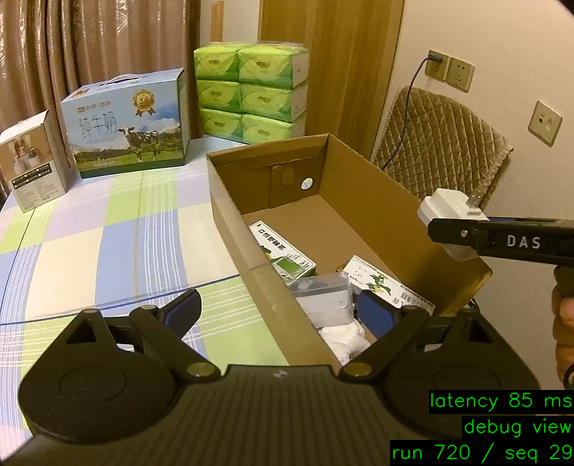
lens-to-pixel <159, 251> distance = 37.5 centimetres
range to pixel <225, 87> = 54.7 centimetres
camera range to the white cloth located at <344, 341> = 23.9 centimetres
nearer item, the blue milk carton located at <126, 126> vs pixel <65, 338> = pixel <65, 338>
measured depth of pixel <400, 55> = 69.9 centimetres
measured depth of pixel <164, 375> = 5.4 centimetres
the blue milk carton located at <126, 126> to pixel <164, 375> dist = 54.5 centimetres
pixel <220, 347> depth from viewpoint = 28.2 centimetres
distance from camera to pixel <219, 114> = 60.3 centimetres
